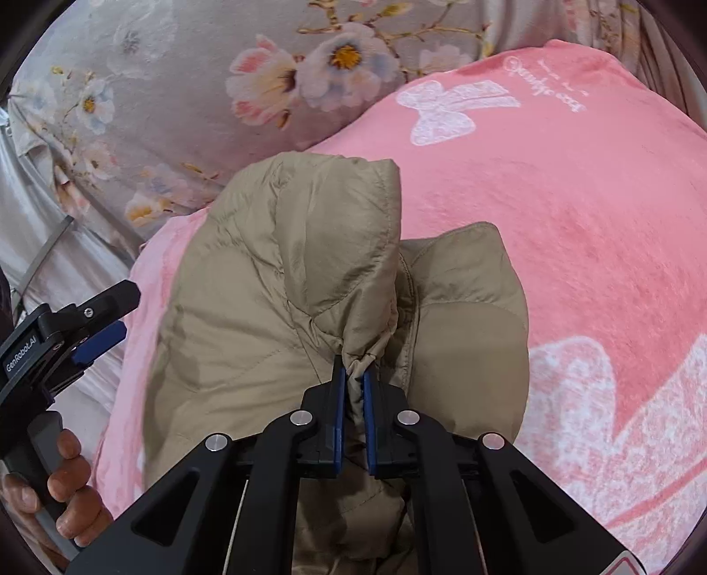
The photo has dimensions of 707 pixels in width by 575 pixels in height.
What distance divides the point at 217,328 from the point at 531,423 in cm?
20.8

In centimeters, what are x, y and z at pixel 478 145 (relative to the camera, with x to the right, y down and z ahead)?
(16.7, -20.4, 30.2)

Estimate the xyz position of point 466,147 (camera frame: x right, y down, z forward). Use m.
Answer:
(0.153, -0.206, 0.313)

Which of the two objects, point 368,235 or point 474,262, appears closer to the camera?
point 368,235

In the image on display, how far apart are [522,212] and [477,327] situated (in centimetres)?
16.2

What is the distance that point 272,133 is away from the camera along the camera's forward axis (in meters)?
0.546

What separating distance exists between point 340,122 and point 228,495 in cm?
70.0

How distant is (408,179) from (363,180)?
24.9 centimetres

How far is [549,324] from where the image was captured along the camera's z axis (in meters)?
0.160

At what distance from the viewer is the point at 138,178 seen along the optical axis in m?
0.560

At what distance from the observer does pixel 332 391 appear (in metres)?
0.093

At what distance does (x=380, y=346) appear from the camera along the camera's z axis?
115 millimetres

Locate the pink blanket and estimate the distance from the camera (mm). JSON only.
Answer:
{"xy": [575, 221], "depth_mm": 182}

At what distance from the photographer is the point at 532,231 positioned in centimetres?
20.4

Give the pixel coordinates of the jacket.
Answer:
(283, 274)

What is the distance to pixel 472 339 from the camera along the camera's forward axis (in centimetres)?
13.0

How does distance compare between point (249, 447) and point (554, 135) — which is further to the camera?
point (554, 135)

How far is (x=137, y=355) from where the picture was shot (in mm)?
553
